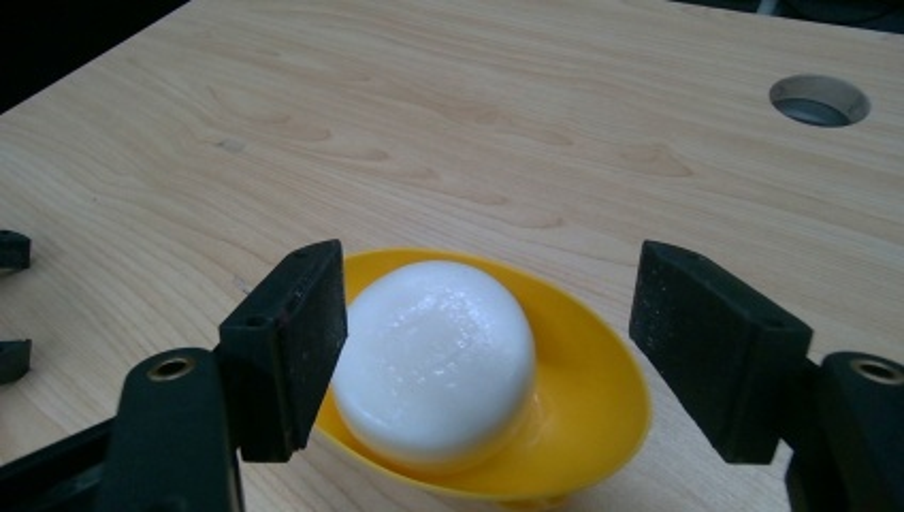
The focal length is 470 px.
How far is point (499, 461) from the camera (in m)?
0.141
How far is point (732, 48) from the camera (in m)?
0.310
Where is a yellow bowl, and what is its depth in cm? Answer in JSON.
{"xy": [598, 395], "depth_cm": 14.6}
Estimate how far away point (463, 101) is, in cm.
31.2
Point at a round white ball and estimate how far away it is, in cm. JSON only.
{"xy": [433, 361], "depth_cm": 13.8}
